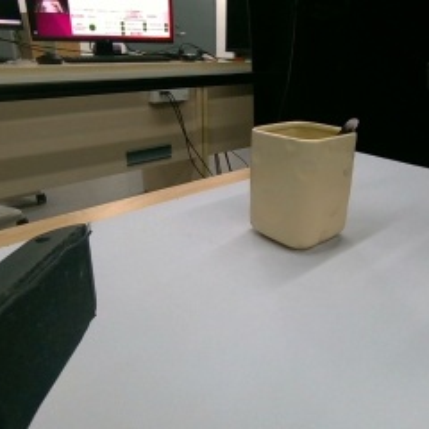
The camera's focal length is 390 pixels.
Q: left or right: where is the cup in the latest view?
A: right
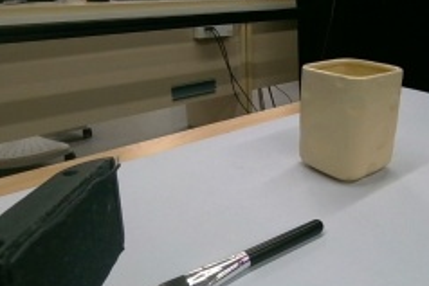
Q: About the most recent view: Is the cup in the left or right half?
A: right
